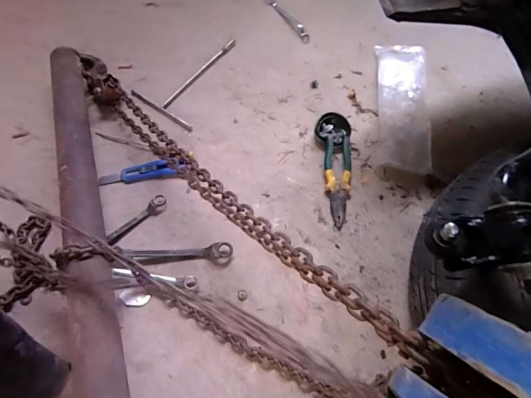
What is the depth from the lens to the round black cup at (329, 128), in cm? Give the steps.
Edges: (313, 131), (351, 131)
Actual size across the view ≈ 8.4 cm
Size in pixels = 351 − 313 = 38 px
Focal length ≈ 340 px
Depth = focal length × actual size / size in pixels = 340 × 8.4 / 38 = 75.2 cm
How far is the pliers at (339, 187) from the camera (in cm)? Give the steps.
Edges: (337, 133), (337, 230)
Actual size across the view ≈ 19.9 cm
Size in pixels = 230 − 133 = 97 px
Depth = focal length × actual size / size in pixels = 340 × 19.9 / 97 = 69.8 cm
